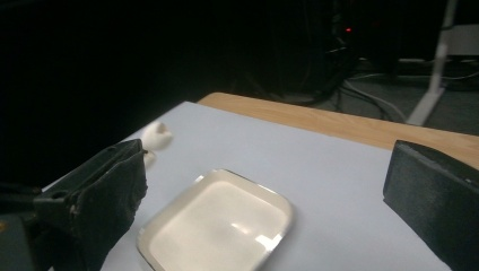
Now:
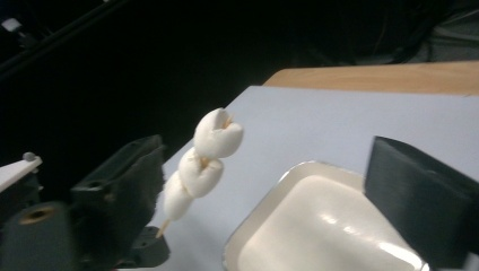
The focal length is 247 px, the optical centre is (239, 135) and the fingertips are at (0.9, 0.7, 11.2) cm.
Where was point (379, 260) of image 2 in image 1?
[249, 246]
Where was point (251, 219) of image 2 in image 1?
[166, 211]
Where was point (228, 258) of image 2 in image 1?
[142, 241]
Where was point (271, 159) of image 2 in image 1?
[191, 165]
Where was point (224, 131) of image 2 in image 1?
[161, 135]
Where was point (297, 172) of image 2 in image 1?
[209, 177]
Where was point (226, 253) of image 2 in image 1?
[140, 237]
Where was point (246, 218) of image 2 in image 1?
[162, 210]
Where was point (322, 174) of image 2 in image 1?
[228, 180]
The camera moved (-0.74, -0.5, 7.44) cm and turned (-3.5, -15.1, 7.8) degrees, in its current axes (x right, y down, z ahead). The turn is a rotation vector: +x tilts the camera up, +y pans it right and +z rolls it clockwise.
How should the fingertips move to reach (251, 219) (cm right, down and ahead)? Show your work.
Match in image 1: (166, 211)
Lens distortion: small
Without the rotation = (166, 211) rotated by (3.5, 15.1, -7.8) degrees = (243, 197)
Shift in y = 197 - 219 = -22 px
Pixels from centre = 197 - 135 = 62 px
Depth = (focal length * move down - pixels from centre * move ahead) / shift = (247 * (-0.5) - 62 * 7.44) / (-22) = (-123.5 - 461.28) / (-22) = -584.78 / (-22) = 26.6 cm
Right of the camera ~ 1.3 cm
Down from the camera ~ 9.2 cm
Offset = (right, down, depth) - fingertips = (1.3, 9.2, 26.6) - (0.9, 0.7, 11.2) = (0.4, 8.5, 15.4) cm
Between the fingers? no
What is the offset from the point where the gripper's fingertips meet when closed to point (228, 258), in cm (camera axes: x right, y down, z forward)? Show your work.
Match in image 1: (142, 241)
Lens distortion: small
Without the rotation = (142, 241) rotated by (3.5, 15.1, -7.8) degrees = (226, 225)
Shift in y = 225 - 258 = -33 px
Pixels from centre = 225 - 135 = 90 px
Depth = (focal length * move down - pixels from centre * move ahead) / shift = (247 * (-0.5) - 90 * 7.44) / (-33) = (-123.5 - 669.6) / (-33) = -793.1 / (-33) = 24.0 cm
Right of the camera = (x - centre x) * depth / focal length = (228 - 239) * 24.0 / 247 = -1.1 cm
Down from the camera = (y - centre y) * depth / focal length = (258 - 135) * 24.0 / 247 = 12.0 cm
Offset = (right, down, depth) - fingertips = (-1.1, 12.0, 24.0) - (0.9, 0.7, 11.2) = (-2.0, 11.3, 12.8) cm
Between the fingers? no
